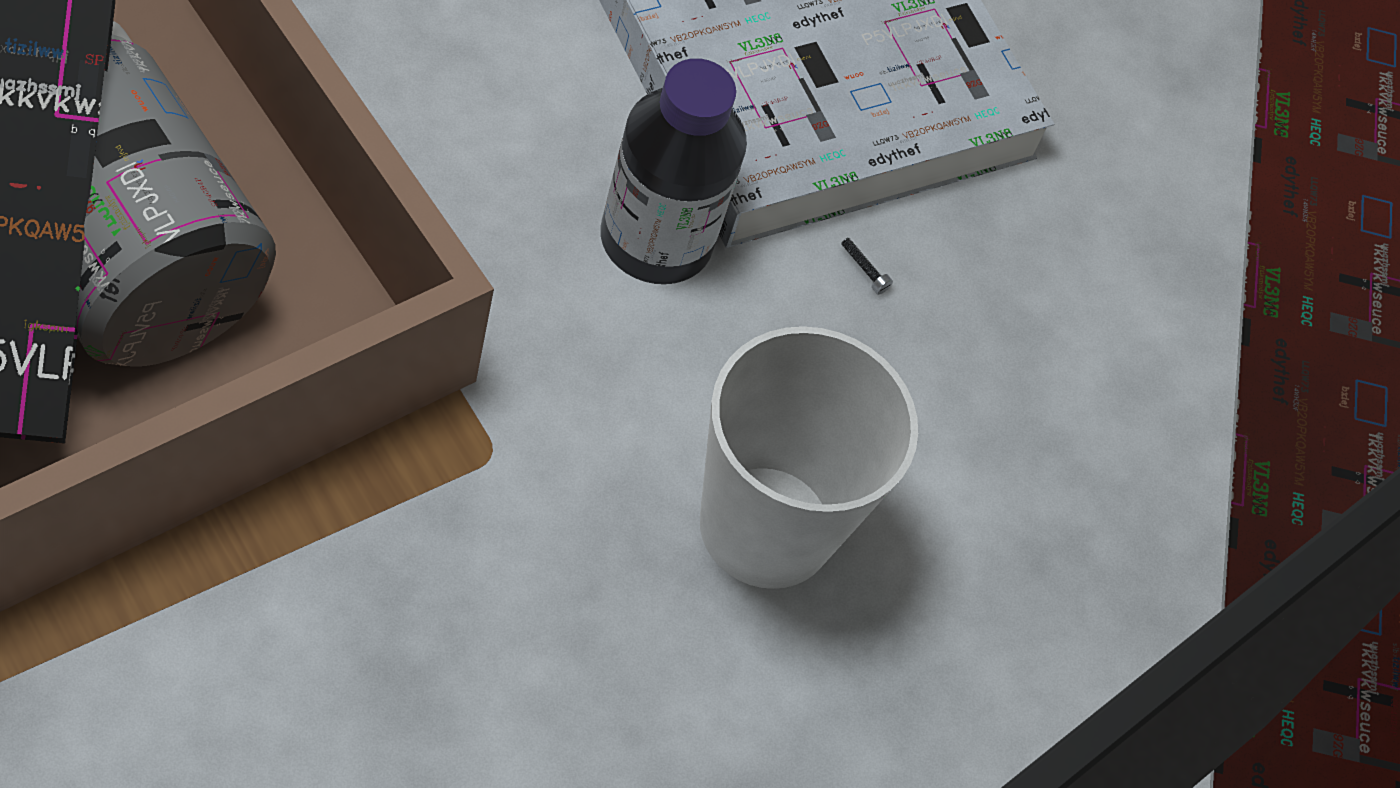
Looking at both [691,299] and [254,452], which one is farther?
[691,299]

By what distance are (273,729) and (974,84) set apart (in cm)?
44.5

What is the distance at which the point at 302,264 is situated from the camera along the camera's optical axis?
3.434 ft

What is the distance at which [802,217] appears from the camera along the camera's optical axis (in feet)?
3.623

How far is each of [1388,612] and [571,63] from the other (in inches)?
43.41

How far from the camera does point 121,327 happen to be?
95.9 cm

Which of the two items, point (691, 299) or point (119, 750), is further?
point (691, 299)

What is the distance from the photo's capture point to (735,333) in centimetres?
107.2

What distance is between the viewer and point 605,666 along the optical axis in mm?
981

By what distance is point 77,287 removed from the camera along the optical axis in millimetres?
943

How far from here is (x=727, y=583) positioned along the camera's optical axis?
3.313 feet

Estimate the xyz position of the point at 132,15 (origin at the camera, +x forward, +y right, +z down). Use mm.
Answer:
(1096, -257, -172)

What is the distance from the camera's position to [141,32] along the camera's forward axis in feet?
3.584

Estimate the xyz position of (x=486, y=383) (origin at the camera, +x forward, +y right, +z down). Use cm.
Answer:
(103.7, -9.2, -0.4)

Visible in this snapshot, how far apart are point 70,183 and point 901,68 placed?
1.283 feet

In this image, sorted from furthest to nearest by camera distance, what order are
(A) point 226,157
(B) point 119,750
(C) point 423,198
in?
(A) point 226,157, (C) point 423,198, (B) point 119,750

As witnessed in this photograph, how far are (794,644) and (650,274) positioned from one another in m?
0.182

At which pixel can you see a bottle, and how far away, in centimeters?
(674, 175), 101.0 centimeters
